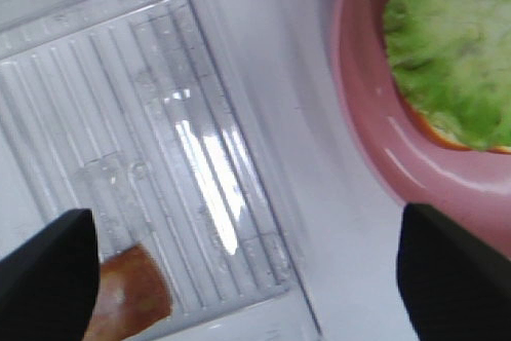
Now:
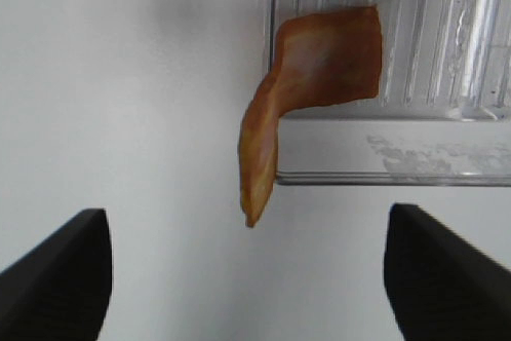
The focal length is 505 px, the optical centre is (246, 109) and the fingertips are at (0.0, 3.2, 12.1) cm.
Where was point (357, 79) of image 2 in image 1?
[149, 305]
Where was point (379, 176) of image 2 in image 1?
out of view
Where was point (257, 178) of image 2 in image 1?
out of view
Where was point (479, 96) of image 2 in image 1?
[259, 280]
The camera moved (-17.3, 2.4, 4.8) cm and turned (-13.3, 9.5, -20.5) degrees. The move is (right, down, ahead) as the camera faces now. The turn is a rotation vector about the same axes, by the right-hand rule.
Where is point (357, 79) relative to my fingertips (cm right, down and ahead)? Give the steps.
Match in image 1: (149, 305)
Lens distortion: small
Without the rotation = (149, 305) rotated by (13.3, -9.5, 20.5) degrees = (24, 128)
Parallax in x = 24 - 357 = -333 px
Pixels from centre = 24 - 246 = -222 px
Depth = (focal length × move right - pixels from centre × move ahead) / parallax = (505 × (-17.3) - (-222) × 4.8) / (-333) = (-8736.5 - (-1065.6)) / (-333) = -7670.9 / (-333) = 23.0 cm
Right of the camera = (x - centre x) × depth / focal length = (357 - 246) × 23.0 / 505 = 5.1 cm
Down from the camera = (y - centre y) × depth / focal length = (79 - 109) × 23.0 / 505 = -1.4 cm
From the fingertips = (right, down, depth) - fingertips = (5.1, -1.4, 23.0) - (0.0, 3.2, 12.1) = (5.1, -4.6, 10.9) cm
Is that point where the fingertips would close? no
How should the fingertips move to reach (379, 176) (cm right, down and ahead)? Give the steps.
Match in image 1: out of view, so can't triangulate
Depth by eye ≈ 20.3 cm
Right of the camera = (x - centre x) × depth / focal length = (379 - 246) × 20.3 / 505 = 5.3 cm
Down from the camera = (y - centre y) × depth / focal length = (176 - 109) × 20.3 / 505 = 2.7 cm
From the fingertips = (right, down, depth) - fingertips = (5.3, 2.7, 20.3) - (0.0, 3.2, 12.1) = (5.3, -0.5, 8.2) cm
Is that point where the fingertips would close? no
